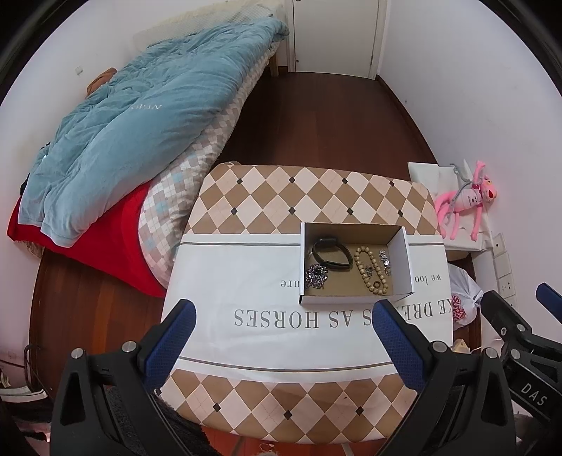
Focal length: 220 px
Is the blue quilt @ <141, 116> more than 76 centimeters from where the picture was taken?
Nope
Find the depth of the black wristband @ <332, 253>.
Approx. 38.7 centimeters
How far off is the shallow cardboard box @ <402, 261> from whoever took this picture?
Approx. 32.2 centimeters
